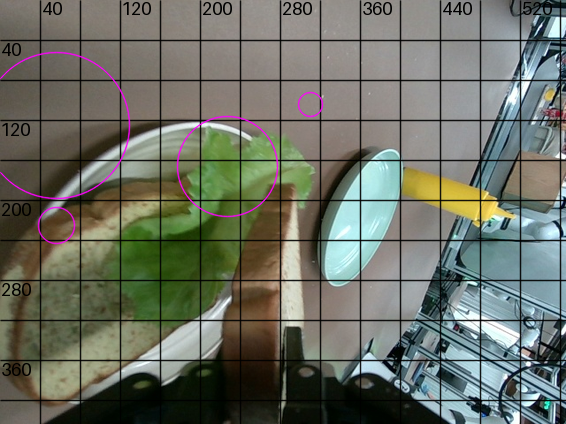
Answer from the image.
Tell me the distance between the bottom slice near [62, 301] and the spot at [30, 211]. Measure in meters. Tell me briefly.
Around 0.052 m.
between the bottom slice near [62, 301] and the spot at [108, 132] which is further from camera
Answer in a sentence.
I think the spot at [108, 132].
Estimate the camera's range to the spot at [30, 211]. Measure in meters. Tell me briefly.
Looks like 0.172 m.
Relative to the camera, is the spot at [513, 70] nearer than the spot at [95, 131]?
nope
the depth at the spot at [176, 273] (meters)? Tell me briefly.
0.193 m from the camera.
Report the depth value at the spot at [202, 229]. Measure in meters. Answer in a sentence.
I'd estimate 0.192 m.
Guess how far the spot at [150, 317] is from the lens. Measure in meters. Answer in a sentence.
That's 0.199 m.
